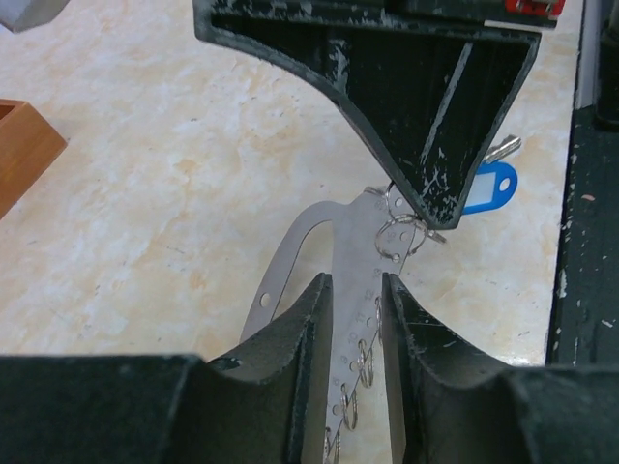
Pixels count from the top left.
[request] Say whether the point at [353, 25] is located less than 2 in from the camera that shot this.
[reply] no
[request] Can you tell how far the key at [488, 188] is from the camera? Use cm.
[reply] 17.2 cm
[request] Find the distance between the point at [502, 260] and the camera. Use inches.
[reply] 9.0 in
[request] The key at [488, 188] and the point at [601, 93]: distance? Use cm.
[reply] 17.9 cm
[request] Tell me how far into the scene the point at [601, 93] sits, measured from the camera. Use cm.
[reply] 26.9 cm
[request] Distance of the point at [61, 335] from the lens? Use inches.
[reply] 11.1 in
